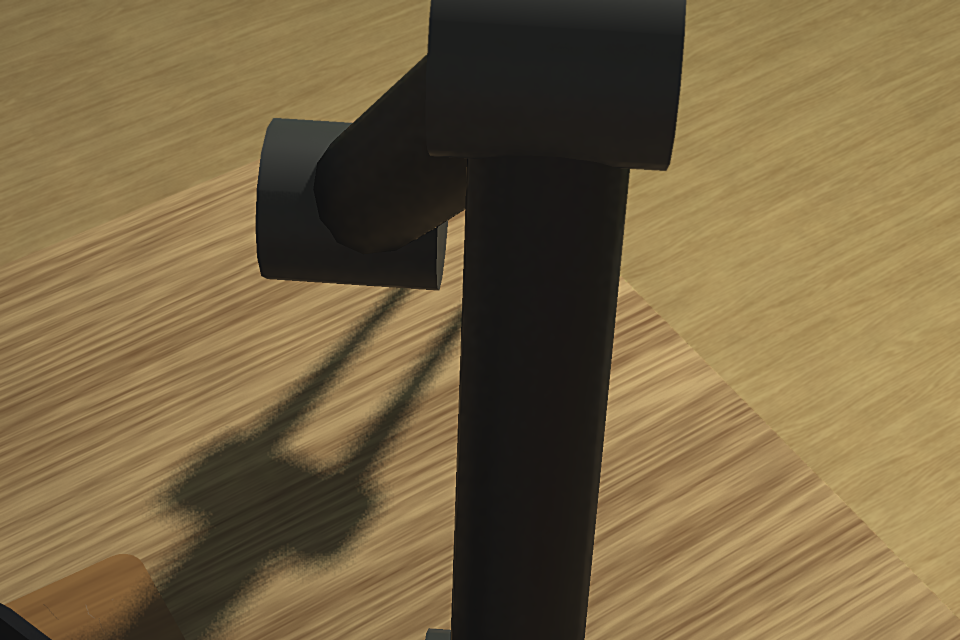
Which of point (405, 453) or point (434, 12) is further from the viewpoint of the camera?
point (405, 453)

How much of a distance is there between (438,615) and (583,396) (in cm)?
34.8

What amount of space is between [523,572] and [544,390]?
91mm

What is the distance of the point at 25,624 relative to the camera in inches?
35.01

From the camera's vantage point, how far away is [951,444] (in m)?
2.129

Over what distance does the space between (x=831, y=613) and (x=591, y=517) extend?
0.324 metres

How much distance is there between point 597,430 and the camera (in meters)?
0.648

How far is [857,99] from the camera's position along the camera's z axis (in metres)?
2.576

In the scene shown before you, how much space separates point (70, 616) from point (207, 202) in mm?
336

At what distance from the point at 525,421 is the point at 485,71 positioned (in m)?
0.148

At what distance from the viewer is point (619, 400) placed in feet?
3.445

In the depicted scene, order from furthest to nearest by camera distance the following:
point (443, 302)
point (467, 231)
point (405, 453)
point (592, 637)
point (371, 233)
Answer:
point (443, 302)
point (405, 453)
point (592, 637)
point (371, 233)
point (467, 231)

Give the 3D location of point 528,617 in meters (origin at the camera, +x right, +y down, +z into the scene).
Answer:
(0.020, 0.121, 0.684)

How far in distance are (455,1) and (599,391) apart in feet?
0.554

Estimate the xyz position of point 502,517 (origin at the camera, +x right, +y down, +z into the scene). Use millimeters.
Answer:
(9, 77, 656)

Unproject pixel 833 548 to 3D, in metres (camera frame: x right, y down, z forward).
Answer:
(0.205, 0.133, 0.978)

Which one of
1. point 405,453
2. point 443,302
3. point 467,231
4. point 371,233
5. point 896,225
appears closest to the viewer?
point 467,231

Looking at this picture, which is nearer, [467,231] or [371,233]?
[467,231]

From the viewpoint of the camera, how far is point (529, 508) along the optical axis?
652 millimetres

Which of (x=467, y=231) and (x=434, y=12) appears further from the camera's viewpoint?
(x=467, y=231)

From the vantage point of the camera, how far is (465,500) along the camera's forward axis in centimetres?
66.9

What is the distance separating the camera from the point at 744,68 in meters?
2.621

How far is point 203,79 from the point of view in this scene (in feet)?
8.468
